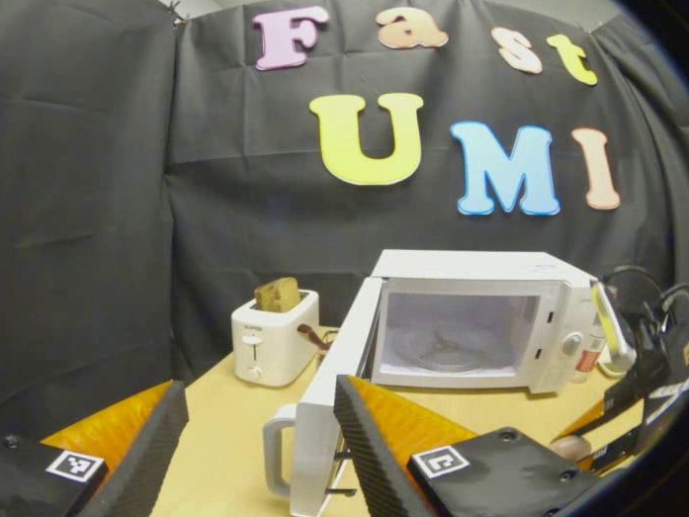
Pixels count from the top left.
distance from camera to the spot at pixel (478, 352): 25.3 in.
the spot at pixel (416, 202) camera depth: 36.6 in.
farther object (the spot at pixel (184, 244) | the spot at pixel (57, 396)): The spot at pixel (184, 244).
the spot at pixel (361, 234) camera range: 37.1 in.
